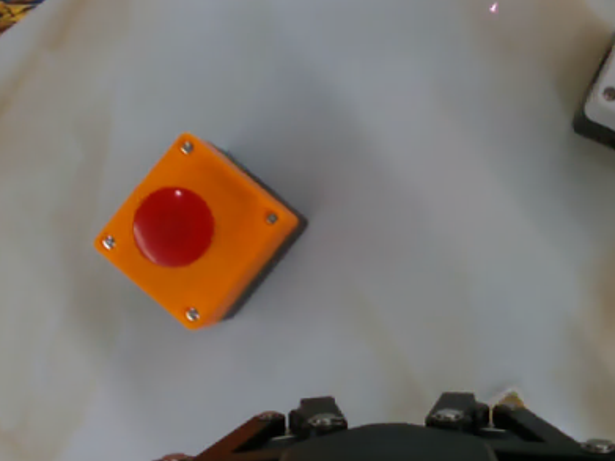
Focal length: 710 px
### The point at (x=601, y=411) to the point at (x=551, y=99), how far? Measure in m.
0.189 m

### Estimate the distance between the camera and the point at (x=546, y=85). Measure in m.
0.421 m

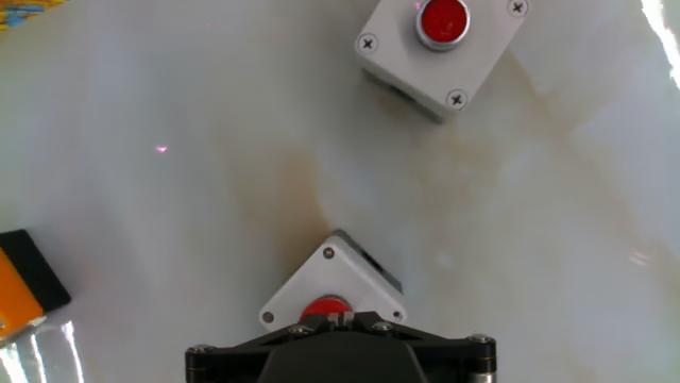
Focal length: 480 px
### The point at (x=86, y=209) to the point at (x=465, y=238), how far? Measure in m.
0.301 m

### Estimate the distance between the camera and the point at (x=565, y=222). Measure in m.
0.359 m

